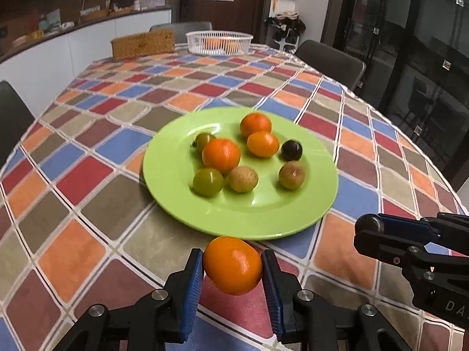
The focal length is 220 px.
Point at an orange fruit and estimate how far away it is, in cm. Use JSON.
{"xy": [231, 263], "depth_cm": 10.4}
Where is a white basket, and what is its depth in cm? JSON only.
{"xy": [202, 42], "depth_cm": 61.8}
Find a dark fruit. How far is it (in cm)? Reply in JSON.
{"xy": [291, 150], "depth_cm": 24.4}
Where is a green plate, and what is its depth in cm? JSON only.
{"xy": [272, 211], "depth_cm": 19.4}
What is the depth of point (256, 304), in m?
0.151
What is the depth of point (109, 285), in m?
0.147
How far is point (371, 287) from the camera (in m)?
0.160
